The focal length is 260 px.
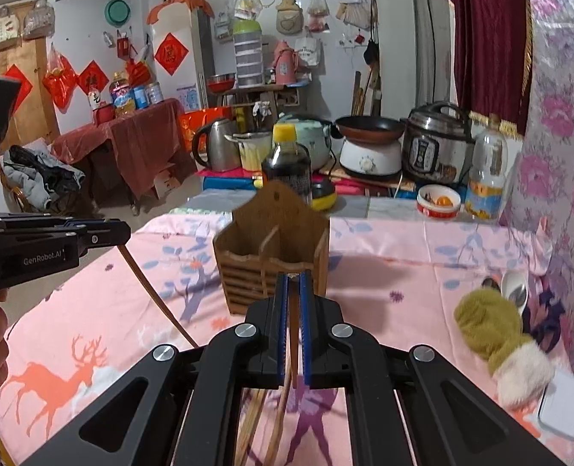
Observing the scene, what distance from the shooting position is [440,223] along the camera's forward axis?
0.539 m

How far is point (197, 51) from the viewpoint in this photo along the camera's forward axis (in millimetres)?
1879

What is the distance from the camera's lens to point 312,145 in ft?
2.890

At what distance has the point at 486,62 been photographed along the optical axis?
539 millimetres

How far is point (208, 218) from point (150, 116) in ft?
4.940

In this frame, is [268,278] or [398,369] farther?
[268,278]

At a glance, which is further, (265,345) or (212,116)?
(212,116)

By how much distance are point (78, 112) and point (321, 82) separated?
237.3 cm

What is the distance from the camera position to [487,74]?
55.8 centimetres

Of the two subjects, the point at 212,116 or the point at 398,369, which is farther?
the point at 212,116

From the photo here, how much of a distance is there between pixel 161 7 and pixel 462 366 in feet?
9.943

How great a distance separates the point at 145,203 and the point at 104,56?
172.4 cm

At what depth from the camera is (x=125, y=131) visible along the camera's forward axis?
55.80 inches

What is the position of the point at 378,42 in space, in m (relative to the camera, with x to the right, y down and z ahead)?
(0.757, -1.576, 1.667)

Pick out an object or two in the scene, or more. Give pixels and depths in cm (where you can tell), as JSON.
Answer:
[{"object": "wooden two-compartment utensil holder", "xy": [273, 251], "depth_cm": 35.1}, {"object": "white box", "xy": [563, 409]}, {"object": "yellow-green glove", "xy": [491, 324], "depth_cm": 25.6}]

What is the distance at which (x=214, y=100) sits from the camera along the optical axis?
2.237 meters

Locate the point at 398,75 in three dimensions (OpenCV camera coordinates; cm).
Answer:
(90.5, -126.2, 171.0)

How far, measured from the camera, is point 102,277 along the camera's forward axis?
47.0cm
